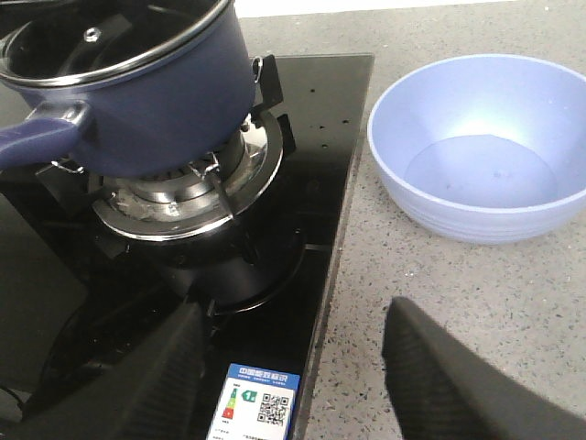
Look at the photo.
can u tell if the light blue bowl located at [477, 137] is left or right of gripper Going by the photo, right.
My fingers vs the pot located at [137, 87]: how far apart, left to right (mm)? Should be 92 mm left.
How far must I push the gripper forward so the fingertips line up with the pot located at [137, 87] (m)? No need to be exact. Around 0.18 m forward.
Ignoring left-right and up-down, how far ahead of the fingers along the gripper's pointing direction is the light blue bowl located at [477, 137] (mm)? 249 mm forward.
